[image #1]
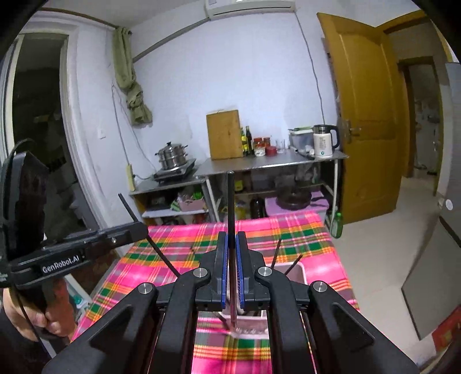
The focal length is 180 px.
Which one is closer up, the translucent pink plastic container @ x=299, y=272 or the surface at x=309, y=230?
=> The translucent pink plastic container @ x=299, y=272
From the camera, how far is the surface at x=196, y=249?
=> 0.59 m
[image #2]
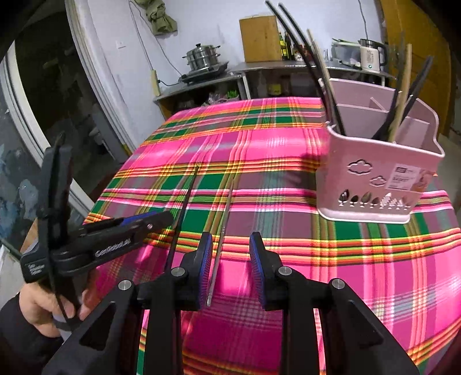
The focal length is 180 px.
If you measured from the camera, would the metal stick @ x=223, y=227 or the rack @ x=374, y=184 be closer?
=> The rack
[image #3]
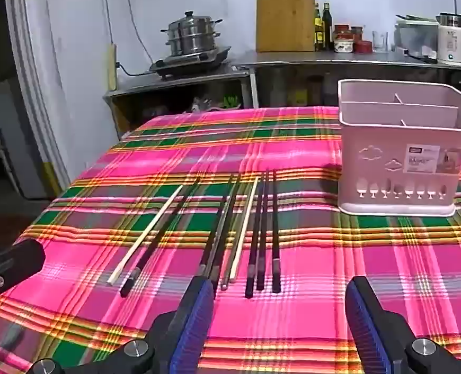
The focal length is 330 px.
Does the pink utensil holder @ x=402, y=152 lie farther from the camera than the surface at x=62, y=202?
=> No
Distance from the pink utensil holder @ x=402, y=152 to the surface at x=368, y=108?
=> 0.07 m
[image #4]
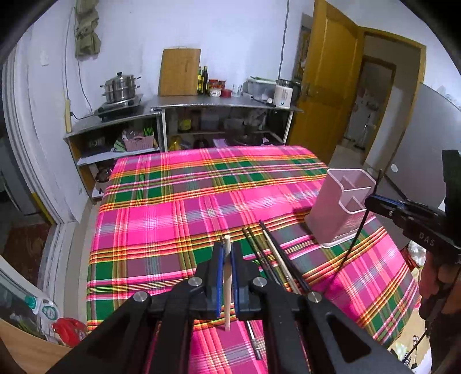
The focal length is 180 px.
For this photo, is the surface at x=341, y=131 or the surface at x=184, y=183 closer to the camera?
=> The surface at x=184, y=183
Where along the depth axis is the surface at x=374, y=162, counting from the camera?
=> 2.22 m
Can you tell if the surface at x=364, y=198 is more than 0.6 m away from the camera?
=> No
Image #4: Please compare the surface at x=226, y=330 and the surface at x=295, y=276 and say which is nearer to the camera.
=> The surface at x=226, y=330
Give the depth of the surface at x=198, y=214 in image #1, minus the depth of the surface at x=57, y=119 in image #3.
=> 0.25 m
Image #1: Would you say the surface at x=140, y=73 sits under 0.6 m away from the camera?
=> No
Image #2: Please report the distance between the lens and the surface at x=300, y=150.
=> 0.28 m
